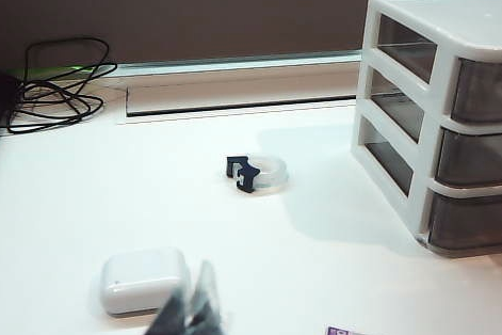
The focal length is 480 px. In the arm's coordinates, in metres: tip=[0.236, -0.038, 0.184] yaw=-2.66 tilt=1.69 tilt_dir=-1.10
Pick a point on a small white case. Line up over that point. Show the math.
Small white case: at (142, 278)
Where the gripper would land: below the image
Error right in the image: about -0.053 m
Error up in the image: about 0.166 m
Image right, in the arm's axes = (cos(yaw), sin(yaw)) = (cos(-2.66), sin(-2.66)) = (-0.886, -0.463)
Image up, in the arm's axes = (-sin(yaw), cos(yaw)) = (0.463, -0.886)
Move = error right * image right + error up * image up = -0.053 * (-0.886, -0.463) + 0.166 * (0.463, -0.886) = (0.124, -0.123) m
Goal = tip + move = (0.236, -0.038) + (0.124, -0.123) = (0.360, -0.161) m
Length of the move = sqrt(0.124^2 + (-0.123)^2) = 0.175 m
Lined up before the move (within 0.02 m)? 0.175 >= 0.02, so no
